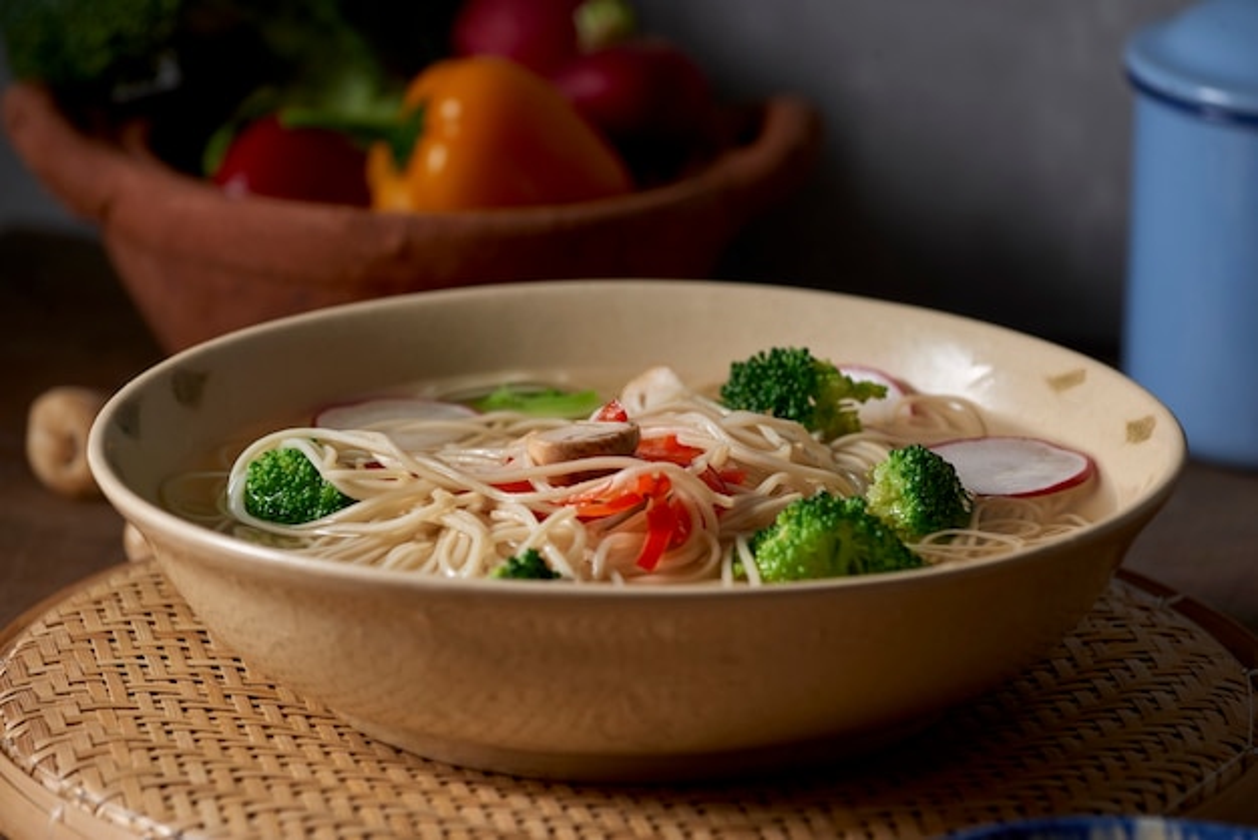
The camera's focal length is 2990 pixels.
Which of these two is further from the camera: the orange bell pepper, the beige bowl at pixel (x=605, y=636)?
Answer: the orange bell pepper
Work out how long the beige bowl at pixel (x=605, y=636) is.
Answer: 7.7 inches
